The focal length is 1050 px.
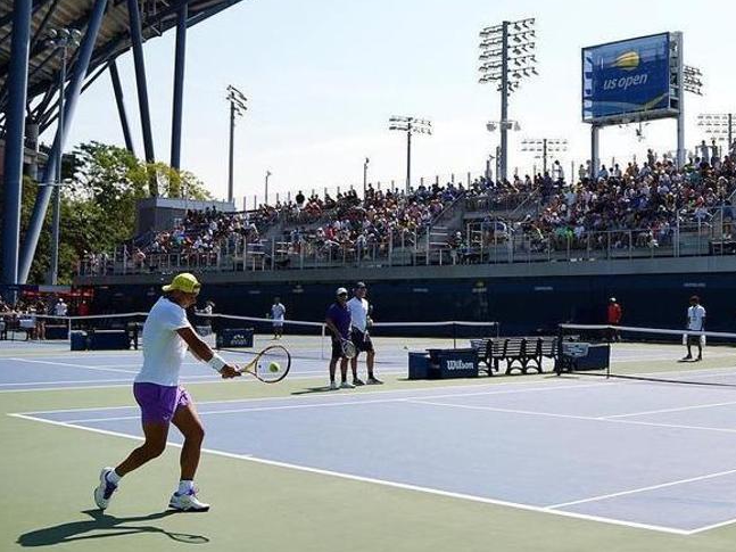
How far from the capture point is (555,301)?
42.2 meters

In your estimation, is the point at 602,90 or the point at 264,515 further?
the point at 602,90

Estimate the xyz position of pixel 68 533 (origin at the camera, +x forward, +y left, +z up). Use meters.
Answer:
(7.25, 2.03, -1.75)

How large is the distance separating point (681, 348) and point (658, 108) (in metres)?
20.6

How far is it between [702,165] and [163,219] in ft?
127

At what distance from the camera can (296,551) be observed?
670 cm

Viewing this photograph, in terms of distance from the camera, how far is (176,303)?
8.08m

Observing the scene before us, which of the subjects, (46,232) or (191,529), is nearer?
(191,529)

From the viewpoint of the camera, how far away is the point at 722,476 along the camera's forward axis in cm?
962

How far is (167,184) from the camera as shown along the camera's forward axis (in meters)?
77.8

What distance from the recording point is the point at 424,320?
46129 mm

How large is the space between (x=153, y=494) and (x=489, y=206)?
4283 centimetres

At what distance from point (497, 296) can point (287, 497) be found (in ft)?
118

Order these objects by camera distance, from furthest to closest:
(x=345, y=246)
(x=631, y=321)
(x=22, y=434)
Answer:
(x=345, y=246)
(x=631, y=321)
(x=22, y=434)

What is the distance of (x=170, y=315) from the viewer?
7.95m

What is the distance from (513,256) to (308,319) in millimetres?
11374

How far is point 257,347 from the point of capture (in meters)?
36.2

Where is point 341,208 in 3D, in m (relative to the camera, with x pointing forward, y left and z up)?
(56.68, 1.40, 3.61)

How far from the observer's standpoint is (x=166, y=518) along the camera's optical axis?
776 cm

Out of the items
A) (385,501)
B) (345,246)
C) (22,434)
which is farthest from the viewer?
(345,246)

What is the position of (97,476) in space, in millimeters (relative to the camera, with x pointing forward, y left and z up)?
(9679, 2458, -1820)

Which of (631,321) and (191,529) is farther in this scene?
(631,321)

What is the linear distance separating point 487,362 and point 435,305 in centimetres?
2261
